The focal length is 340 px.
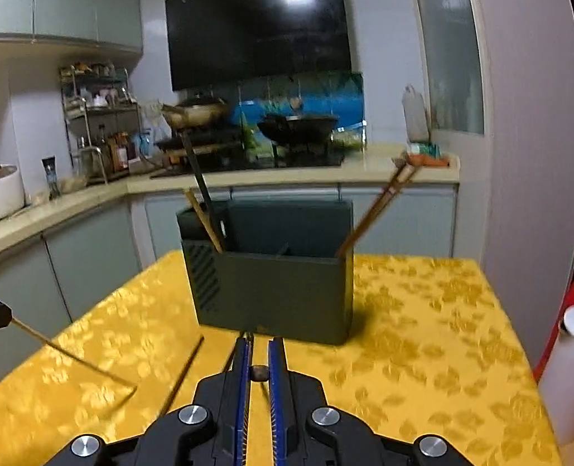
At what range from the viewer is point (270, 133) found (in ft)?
4.159

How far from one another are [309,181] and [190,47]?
94.2cm

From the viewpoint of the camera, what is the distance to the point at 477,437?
237 millimetres

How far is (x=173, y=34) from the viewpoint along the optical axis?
1401mm

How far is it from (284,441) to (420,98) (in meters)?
1.518

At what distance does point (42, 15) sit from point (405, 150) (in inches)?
65.12

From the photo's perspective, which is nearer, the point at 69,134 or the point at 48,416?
the point at 48,416

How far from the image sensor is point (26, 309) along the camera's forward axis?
0.749 m

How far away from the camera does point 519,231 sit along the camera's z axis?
73.2cm

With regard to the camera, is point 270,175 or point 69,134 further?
point 69,134

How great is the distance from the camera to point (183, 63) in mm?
1445

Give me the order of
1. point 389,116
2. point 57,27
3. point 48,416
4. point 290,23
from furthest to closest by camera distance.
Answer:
point 389,116
point 290,23
point 57,27
point 48,416

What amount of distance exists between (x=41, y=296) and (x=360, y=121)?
1455 millimetres

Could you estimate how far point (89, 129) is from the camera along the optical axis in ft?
4.185

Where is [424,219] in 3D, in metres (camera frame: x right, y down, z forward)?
(0.443, -0.049, 1.049)

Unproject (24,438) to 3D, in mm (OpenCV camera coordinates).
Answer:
(-278, 215, 235)

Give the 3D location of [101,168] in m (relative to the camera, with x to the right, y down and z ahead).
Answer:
(-0.801, -0.299, 1.329)

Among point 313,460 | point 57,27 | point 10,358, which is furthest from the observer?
point 57,27

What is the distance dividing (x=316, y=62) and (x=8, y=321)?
4.757ft

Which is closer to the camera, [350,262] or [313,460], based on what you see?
[313,460]

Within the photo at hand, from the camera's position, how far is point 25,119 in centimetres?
106.7

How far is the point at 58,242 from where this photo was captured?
35.09 inches

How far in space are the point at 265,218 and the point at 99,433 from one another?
31.2 cm
